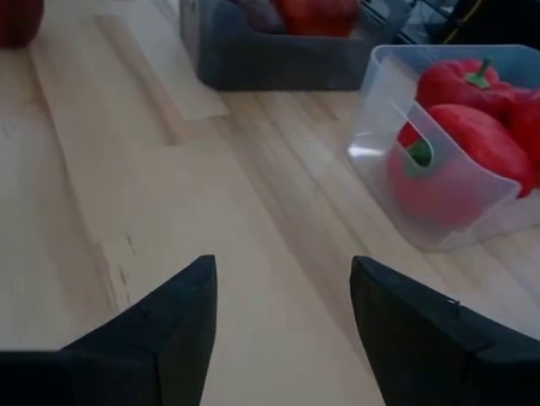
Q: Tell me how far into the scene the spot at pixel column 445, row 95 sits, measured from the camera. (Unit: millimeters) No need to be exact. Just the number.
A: 298
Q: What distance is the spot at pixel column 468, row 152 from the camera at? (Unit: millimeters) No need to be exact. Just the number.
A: 245
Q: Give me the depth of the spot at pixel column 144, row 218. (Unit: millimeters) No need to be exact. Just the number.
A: 241
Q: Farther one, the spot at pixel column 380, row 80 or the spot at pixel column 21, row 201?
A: spot at pixel column 380, row 80
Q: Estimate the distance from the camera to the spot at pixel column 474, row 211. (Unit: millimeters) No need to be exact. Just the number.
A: 249
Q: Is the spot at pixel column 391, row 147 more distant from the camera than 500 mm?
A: No.
